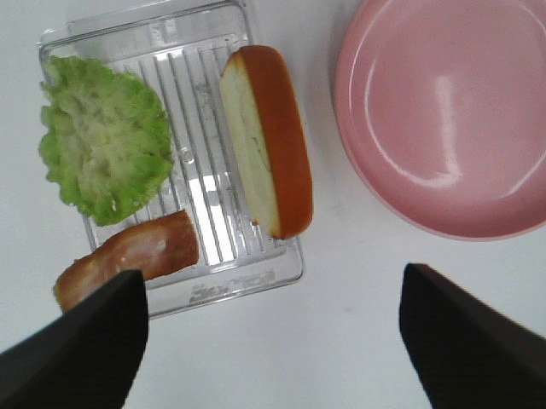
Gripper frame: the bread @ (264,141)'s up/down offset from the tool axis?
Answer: 1.0 inches up.
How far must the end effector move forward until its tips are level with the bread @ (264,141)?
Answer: 3.1 inches.
